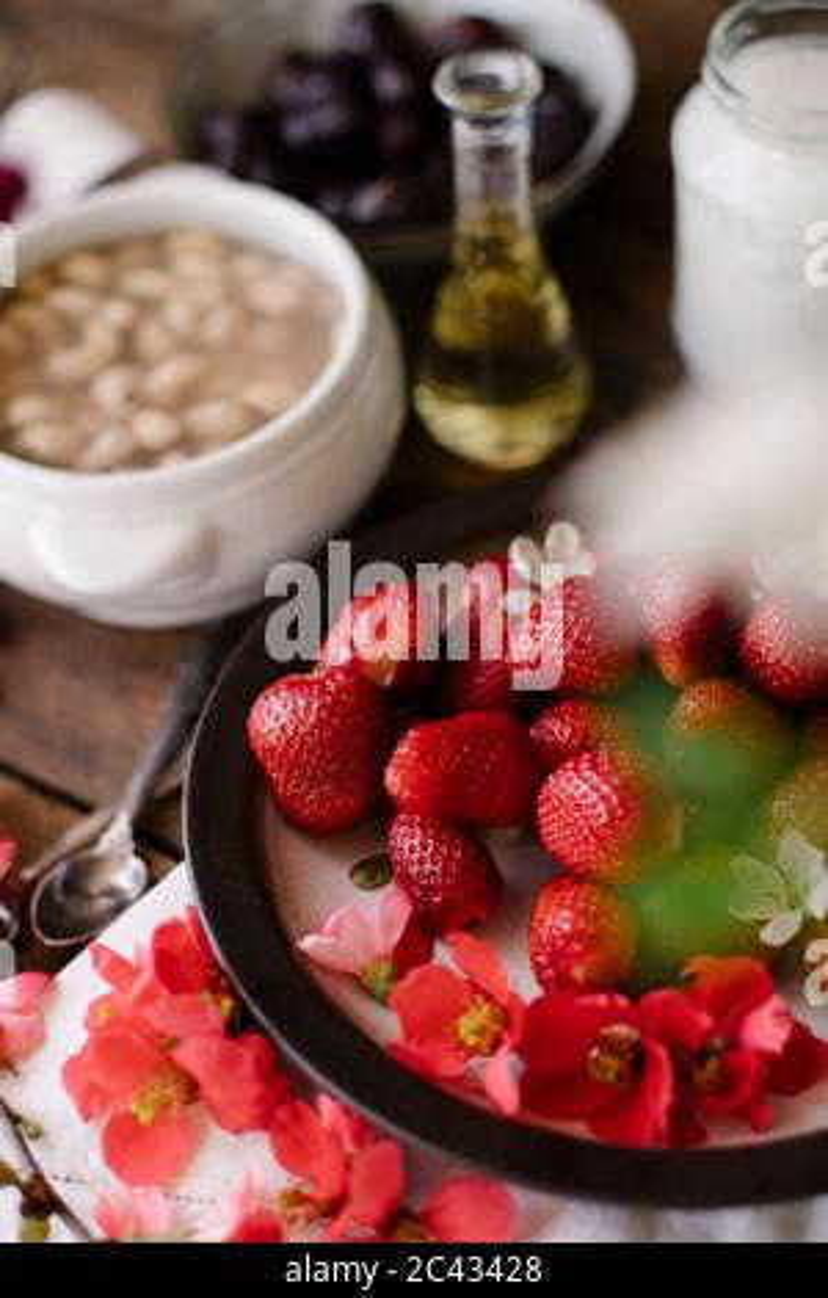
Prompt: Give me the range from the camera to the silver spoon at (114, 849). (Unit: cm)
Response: Somewhere near 71.4cm.

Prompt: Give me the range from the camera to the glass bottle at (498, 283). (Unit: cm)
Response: Somewhere near 79.6cm.

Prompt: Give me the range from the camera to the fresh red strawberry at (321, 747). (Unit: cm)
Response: Somewhere near 66.9cm.

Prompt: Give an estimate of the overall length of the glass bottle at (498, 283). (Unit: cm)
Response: Around 11.9cm long.

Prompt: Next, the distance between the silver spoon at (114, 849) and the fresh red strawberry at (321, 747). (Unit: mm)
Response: Somewhere around 76mm.

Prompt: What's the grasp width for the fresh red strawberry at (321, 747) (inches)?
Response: Somewhere near 1.3in.

